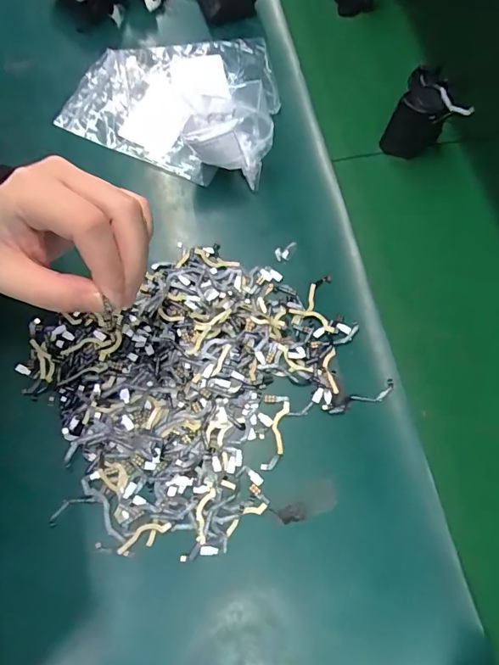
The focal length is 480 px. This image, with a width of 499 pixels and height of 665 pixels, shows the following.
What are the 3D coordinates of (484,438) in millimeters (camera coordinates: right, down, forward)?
(180, 82, 365)

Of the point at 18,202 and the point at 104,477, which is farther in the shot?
the point at 104,477

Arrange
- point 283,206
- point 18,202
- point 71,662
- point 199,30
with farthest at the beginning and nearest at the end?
point 199,30
point 283,206
point 71,662
point 18,202

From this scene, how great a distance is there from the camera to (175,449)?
33.2 cm

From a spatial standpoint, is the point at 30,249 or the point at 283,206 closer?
the point at 30,249

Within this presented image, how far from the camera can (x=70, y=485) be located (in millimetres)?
327

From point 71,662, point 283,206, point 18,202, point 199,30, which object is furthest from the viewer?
point 199,30

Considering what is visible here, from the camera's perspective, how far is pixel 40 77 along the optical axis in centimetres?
46.0

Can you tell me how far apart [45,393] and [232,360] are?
0.454ft

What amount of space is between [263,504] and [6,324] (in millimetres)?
233

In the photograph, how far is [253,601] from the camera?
0.32m

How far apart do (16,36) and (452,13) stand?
24.82 inches

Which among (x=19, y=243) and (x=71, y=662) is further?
(x=71, y=662)

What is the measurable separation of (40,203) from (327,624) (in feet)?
1.00

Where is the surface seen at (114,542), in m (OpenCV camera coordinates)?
(-0.090, 0.140, 0.317)

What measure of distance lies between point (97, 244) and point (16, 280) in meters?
0.05

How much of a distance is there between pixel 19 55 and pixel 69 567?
1.548 ft

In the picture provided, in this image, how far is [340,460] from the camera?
340 millimetres

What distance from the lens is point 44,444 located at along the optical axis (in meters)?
0.34

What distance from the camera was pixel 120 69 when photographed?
448 millimetres

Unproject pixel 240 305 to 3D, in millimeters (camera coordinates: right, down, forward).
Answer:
(-7, -21, 368)

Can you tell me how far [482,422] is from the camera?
14.31 inches

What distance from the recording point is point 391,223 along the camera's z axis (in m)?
0.46
